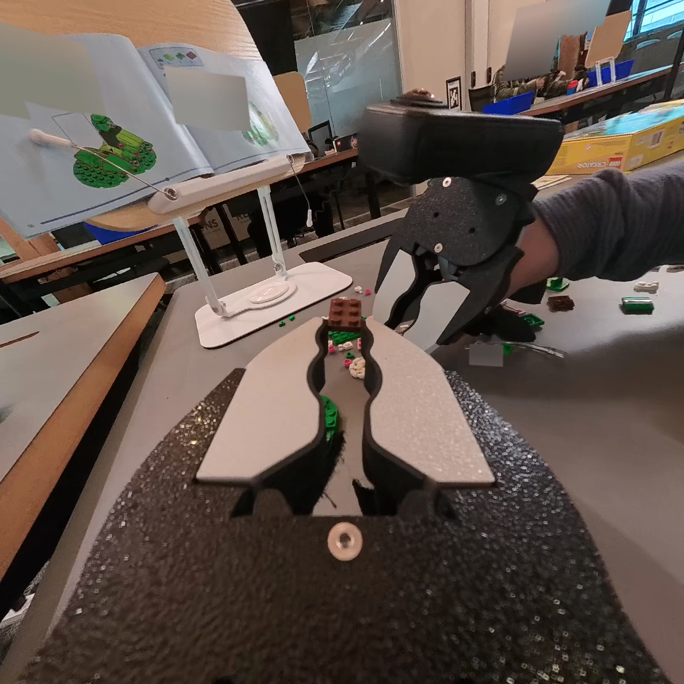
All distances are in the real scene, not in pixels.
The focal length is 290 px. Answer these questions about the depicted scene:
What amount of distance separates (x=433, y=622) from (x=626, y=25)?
3.397 m

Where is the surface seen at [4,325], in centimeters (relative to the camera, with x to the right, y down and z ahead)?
(-62.6, -3.0, 53.2)

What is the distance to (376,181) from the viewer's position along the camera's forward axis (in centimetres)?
199.1

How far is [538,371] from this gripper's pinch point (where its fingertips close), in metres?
0.158

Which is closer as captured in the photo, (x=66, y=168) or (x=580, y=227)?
(x=580, y=227)

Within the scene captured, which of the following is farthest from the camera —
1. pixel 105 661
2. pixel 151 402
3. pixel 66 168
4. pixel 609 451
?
pixel 151 402

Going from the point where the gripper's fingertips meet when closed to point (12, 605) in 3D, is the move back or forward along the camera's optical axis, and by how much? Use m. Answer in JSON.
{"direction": "forward", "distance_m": 0.022}

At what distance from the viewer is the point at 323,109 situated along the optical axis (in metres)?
3.328

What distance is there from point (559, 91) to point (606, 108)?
1.594 feet

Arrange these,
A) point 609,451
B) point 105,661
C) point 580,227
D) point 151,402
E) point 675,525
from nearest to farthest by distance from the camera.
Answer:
point 105,661, point 675,525, point 609,451, point 580,227, point 151,402

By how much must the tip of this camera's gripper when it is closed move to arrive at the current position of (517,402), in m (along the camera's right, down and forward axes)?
(0.116, 0.050, 0.047)

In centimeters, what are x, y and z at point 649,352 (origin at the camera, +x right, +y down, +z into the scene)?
(21.1, 0.7, 19.7)

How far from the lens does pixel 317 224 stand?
2084 mm

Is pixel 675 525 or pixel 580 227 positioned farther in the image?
pixel 580 227

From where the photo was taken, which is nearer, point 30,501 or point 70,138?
point 30,501

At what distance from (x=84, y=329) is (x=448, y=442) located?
1.621 feet

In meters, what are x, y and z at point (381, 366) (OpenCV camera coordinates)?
(0.013, 0.008, 0.097)

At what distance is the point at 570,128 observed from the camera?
2902mm

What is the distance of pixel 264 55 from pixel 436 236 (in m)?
1.650

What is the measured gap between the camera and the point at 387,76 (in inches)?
133.73

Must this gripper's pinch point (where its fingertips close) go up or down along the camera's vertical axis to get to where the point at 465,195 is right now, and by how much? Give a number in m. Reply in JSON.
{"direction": "up", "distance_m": 0.081}

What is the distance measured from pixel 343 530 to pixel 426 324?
166 millimetres

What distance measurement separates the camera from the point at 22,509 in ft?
0.589

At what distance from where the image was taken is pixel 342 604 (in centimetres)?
4.3

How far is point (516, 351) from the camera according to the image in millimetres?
228

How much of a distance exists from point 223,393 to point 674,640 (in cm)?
17.3

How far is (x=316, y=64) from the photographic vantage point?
3122mm
